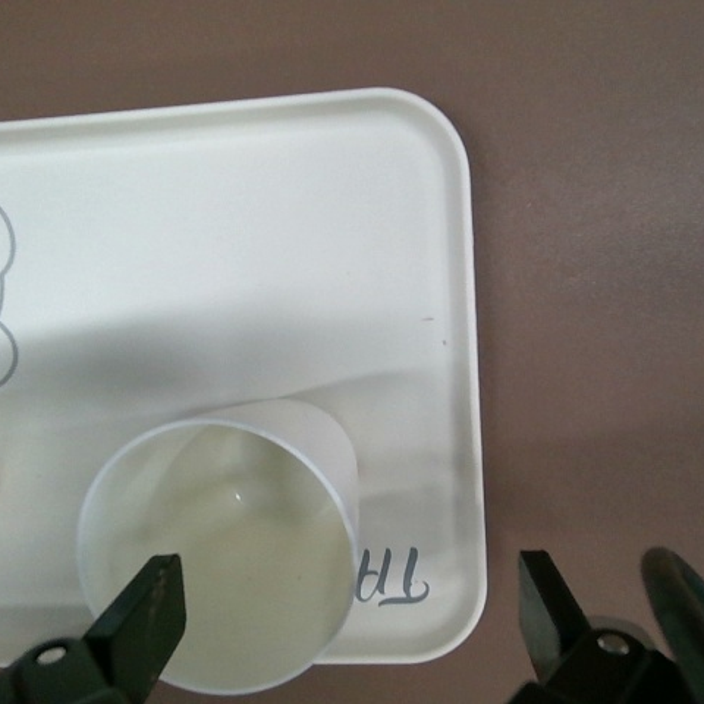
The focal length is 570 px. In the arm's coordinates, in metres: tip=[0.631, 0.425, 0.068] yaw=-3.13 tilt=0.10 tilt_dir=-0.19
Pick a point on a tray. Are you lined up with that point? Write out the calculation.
Tray: at (181, 263)
Going straight down, the gripper lands at: (350, 560)
Error right in the image ≈ -0.077 m
Error up in the image ≈ 0.090 m
Image right, in the arm's axes = (cos(yaw), sin(yaw)) = (cos(-3.13), sin(-3.13)) = (-1.000, -0.012)
Image up, in the arm's axes = (-sin(yaw), cos(yaw)) = (0.012, -1.000)
Move = error right * image right + error up * image up = -0.077 * (-1.000, -0.012) + 0.090 * (0.012, -1.000) = (0.078, -0.089) m
New position = tip + move = (0.631, 0.425) + (0.078, -0.089) = (0.709, 0.336) m
Length of the move = sqrt(0.078^2 + (-0.089)^2) = 0.118 m
Lined up (within 0.02 m)? 0.118 >= 0.02, so no
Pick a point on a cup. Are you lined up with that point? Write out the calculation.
Cup: at (245, 490)
Going straight down, the gripper lands at: (350, 560)
Error right in the image ≈ -0.052 m
Error up in the image ≈ -0.001 m
Image right, in the arm's axes = (cos(yaw), sin(yaw)) = (cos(-3.13), sin(-3.13)) = (-1.000, -0.012)
Image up, in the arm's axes = (-sin(yaw), cos(yaw)) = (0.012, -1.000)
Move = error right * image right + error up * image up = -0.052 * (-1.000, -0.012) + (-0.001) * (0.012, -1.000) = (0.052, 0.002) m
New position = tip + move = (0.631, 0.425) + (0.052, 0.002) = (0.683, 0.427) m
Length of the move = sqrt(0.052^2 + 0.002^2) = 0.052 m
Lined up (within 0.02 m)? 0.052 >= 0.02, so no
